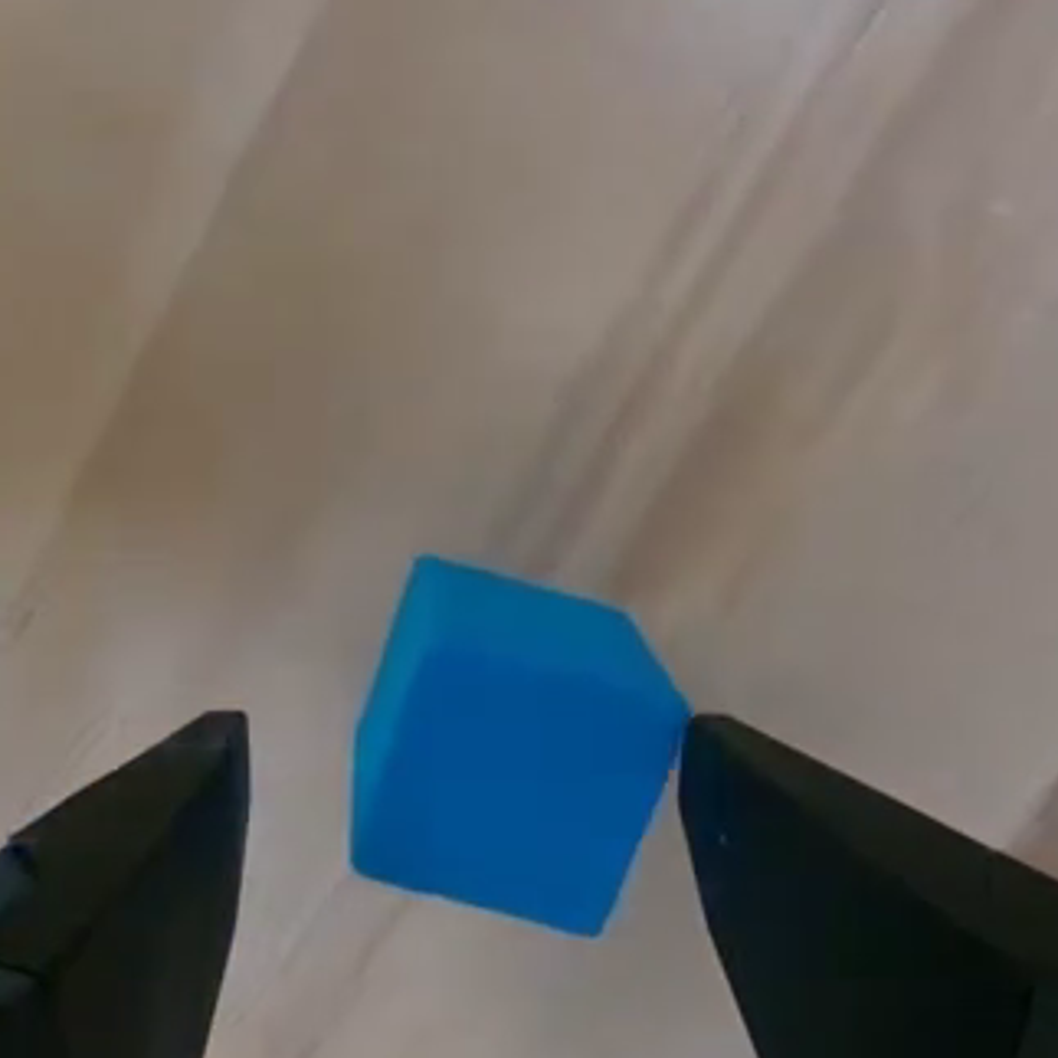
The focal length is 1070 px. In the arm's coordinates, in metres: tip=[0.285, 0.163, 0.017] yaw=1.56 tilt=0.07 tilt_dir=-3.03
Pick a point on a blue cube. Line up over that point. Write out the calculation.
Blue cube: at (515, 745)
Going straight down, the gripper lands at: (485, 768)
Offset right in the image ≈ 0.003 m
Offset up in the image ≈ 0.003 m
Image right, in the arm's axes = (cos(yaw), sin(yaw)) = (cos(1.56), sin(1.56)) = (0.011, 1.000)
Image up, in the arm's axes = (-sin(yaw), cos(yaw)) = (-1.000, 0.011)
Move = offset right * image right + offset up * image up = 0.003 * (0.011, 1.000) + 0.003 * (-1.000, 0.011) = (-0.003, 0.003) m
Goal = tip + move = (0.285, 0.163) + (-0.003, 0.003) = (0.282, 0.166) m
Distance to move = sqrt((-0.003)^2 + 0.003^2) = 0.004 m
Already lined up (within 0.02 m)? 0.004 < 0.02, so yes
